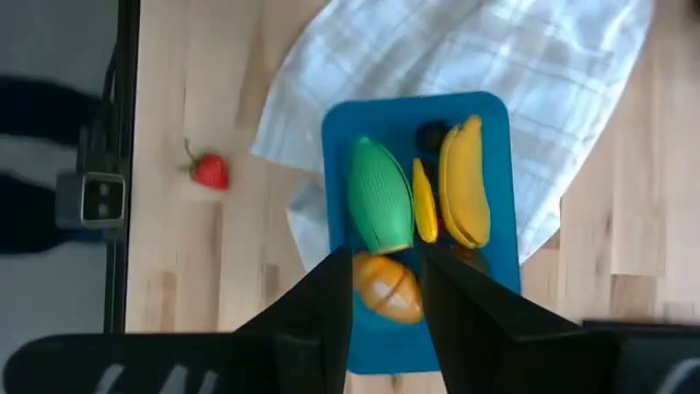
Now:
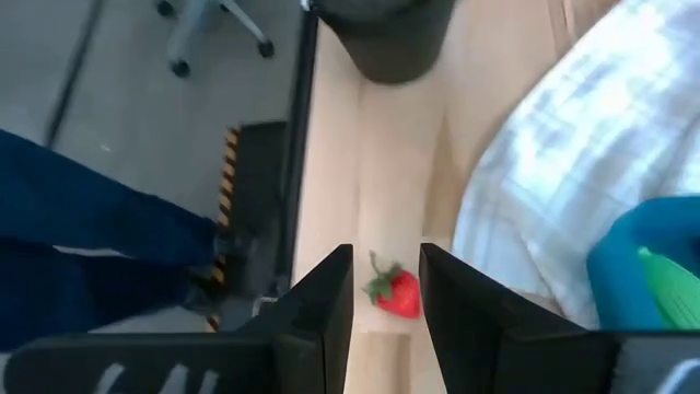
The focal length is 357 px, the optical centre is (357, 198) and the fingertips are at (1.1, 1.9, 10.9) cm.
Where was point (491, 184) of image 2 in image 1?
[286, 84]
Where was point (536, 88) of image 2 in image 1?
out of view
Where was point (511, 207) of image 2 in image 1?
[298, 104]
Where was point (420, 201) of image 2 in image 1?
[235, 99]
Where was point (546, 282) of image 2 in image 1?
[316, 163]
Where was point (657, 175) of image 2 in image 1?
[410, 80]
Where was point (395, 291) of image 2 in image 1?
[199, 169]
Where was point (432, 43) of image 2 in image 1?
out of view
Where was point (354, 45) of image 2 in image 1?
out of view
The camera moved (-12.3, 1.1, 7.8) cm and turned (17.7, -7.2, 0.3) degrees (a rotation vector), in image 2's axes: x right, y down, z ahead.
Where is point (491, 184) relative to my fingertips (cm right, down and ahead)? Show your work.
Same point in image 1: (286, 84)
Lens distortion: small
With the camera's turn undone = (286, 84) rotated by (-17.7, 7.2, -0.3) degrees = (334, 199)
Shift in x = 334 - 491 = -157 px
Pixels from centre = 334 - 357 = -23 px
Depth = (focal length · move right - pixels from centre · move ahead) / shift = (357 · (-12.3) - (-23) · 7.8) / (-157) = (-4391.1 - (-179.4)) / (-157) = -4211.7 / (-157) = 26.8 cm
Right of the camera = (x - centre x) · depth / focal length = (491 - 357) · 26.8 / 357 = 10.1 cm
Down from the camera = (y - centre y) · depth / focal length = (184 - 198) · 26.8 / 357 = -1.1 cm
Offset = (right, down, depth) - fingertips = (10.1, -1.1, 26.8) - (1.1, 1.9, 10.9) = (9.0, -3.0, 15.9) cm
If I closed now, would that point be between the fingertips? no
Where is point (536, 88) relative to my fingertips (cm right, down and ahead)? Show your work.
Same point in image 1: out of view, so can't triangulate
Depth by eye ≈ 29.2 cm
Right of the camera ≈ 14.8 cm
Down from the camera ≈ -9.1 cm
Offset = (right, down, depth) - fingertips = (14.8, -9.1, 29.2) - (1.1, 1.9, 10.9) = (13.7, -11.0, 18.3) cm
If I closed now, would that point be between the fingertips? no
